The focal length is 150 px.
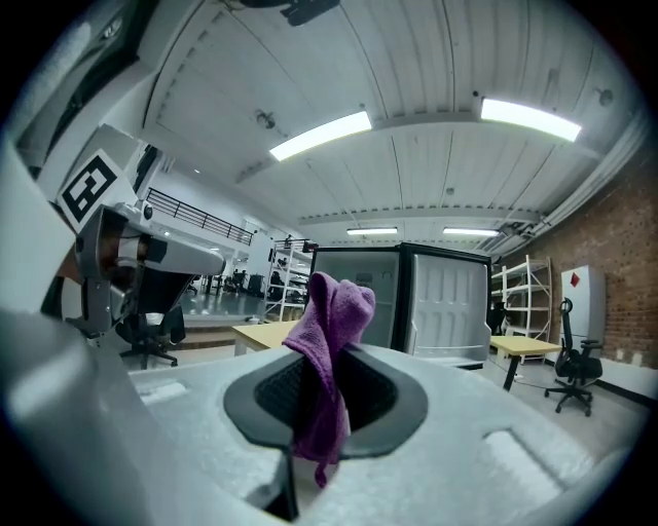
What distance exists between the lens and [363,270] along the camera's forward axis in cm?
82.9

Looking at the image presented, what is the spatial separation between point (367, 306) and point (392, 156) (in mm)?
2359

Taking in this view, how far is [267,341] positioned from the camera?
673mm

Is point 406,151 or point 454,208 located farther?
point 454,208

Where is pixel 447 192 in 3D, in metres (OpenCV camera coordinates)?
(1.984, -1.207, 2.150)

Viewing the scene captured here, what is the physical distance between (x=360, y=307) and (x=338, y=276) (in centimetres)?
79.2

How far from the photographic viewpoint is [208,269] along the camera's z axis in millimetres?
134

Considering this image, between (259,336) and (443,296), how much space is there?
845 mm

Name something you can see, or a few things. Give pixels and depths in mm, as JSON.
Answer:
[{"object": "purple cloth", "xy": [331, 344], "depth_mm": 89}]

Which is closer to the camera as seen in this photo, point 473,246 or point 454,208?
point 454,208

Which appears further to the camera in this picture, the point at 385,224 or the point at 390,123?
the point at 385,224

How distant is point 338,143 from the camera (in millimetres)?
1701

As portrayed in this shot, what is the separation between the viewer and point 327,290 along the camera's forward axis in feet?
0.321

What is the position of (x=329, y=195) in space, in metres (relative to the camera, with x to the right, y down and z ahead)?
(-0.033, -1.318, 2.879)

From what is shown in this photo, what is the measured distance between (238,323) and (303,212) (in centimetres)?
281.9

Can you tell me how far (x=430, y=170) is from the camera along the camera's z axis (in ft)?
5.947

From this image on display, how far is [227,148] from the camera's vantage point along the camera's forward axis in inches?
70.97

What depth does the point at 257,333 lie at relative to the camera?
75.1 centimetres
